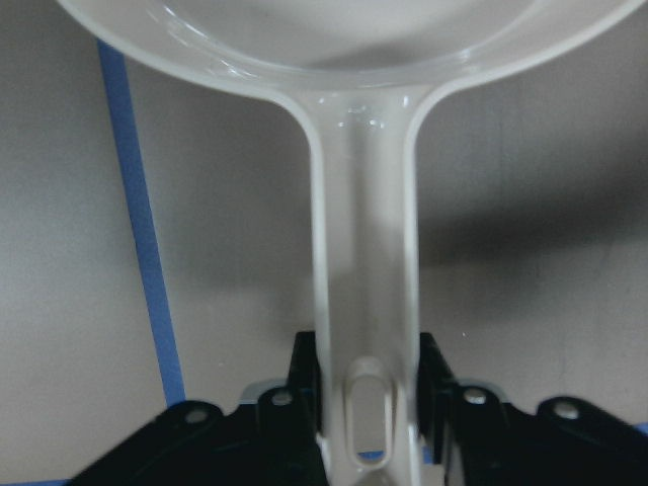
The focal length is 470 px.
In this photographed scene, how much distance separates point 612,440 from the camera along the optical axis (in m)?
0.093

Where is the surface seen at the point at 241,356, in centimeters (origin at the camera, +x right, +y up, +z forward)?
(-4.3, -5.4, 22.4)

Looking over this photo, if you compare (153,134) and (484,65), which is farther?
(153,134)

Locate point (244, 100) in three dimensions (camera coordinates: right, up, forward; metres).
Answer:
(-0.037, 0.059, 0.198)

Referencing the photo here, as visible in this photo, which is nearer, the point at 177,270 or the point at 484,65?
the point at 484,65

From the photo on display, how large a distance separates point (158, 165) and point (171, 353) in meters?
0.088

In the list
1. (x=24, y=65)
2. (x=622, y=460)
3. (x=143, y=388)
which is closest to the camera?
(x=622, y=460)

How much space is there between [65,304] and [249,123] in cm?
11.8

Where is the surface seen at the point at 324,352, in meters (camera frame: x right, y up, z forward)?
(-0.002, -0.034, 0.145)

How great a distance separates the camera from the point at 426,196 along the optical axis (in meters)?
0.209

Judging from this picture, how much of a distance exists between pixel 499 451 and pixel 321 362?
2.42 inches

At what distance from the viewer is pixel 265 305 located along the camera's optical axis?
219 millimetres

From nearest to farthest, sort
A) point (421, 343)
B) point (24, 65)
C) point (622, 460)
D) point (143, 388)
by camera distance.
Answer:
point (622, 460) < point (421, 343) < point (24, 65) < point (143, 388)

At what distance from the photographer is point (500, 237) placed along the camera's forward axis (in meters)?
0.214

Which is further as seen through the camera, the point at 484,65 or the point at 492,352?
the point at 492,352

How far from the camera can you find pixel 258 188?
0.206 m

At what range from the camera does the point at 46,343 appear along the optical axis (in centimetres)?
22.0

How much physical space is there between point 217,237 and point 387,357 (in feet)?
0.321

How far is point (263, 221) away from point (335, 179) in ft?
0.216

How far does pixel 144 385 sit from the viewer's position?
0.226 metres

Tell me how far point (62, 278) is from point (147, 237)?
0.145 ft

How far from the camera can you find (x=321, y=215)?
0.496ft

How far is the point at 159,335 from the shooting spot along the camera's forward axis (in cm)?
22.1
